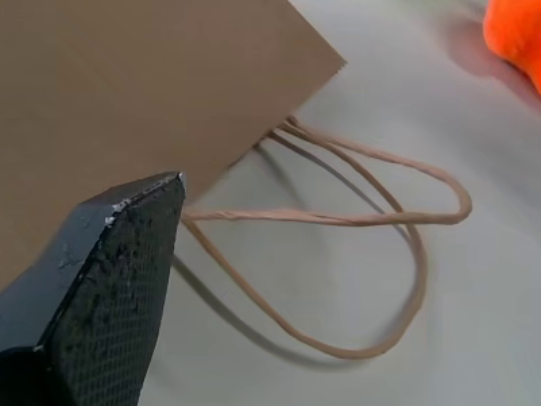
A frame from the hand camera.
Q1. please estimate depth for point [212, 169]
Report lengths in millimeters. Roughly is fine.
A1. That's 209mm.

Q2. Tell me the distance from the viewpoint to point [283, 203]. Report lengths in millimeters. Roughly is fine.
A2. I'd say 215mm.

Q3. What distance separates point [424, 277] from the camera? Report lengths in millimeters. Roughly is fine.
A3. That's 202mm.

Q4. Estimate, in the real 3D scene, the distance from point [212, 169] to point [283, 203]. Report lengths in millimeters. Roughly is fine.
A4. Estimated: 31mm.

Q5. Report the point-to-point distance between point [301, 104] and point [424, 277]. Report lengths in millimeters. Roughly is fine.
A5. About 95mm apart.

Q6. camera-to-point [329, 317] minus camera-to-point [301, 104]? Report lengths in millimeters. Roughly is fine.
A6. I'd say -56mm.

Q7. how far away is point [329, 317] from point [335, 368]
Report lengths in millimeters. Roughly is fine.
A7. Roughly 18mm.

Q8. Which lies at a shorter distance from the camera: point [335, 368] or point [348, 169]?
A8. Should be point [335, 368].

